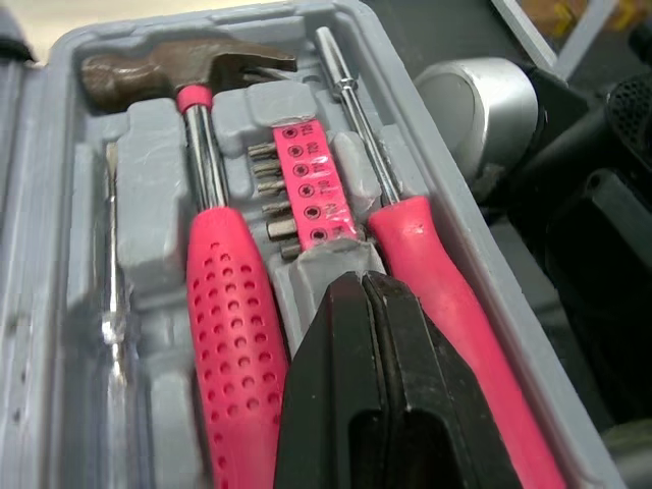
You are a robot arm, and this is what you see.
[request] As seen in the photo, which lies farther from the camera: the moulded grey tool case at 149,221 or the spot at 632,112?
[reply] The spot at 632,112
[request] Need depth of the dimpled-handled hammer at 219,307 from the camera. (in metres)
[reply] ~0.097 m
[request] Q: distance between the dimpled-handled hammer at 219,307 and the spot at 325,181 (metres)?
[reply] ~0.047 m
[request] How far does the camera sit from the spot at 128,194 (metres)?
[reply] ~0.115 m
[request] Find the depth of the spot at 325,181. (in metres)
[reply] ~0.118 m
[request] camera to the spot at 175,117 distance pls
(in metres)
[reply] ~0.129 m
[request] Check whether the distance from the camera to the spot at 356,243 exceeds 0.07 m.
[reply] Yep
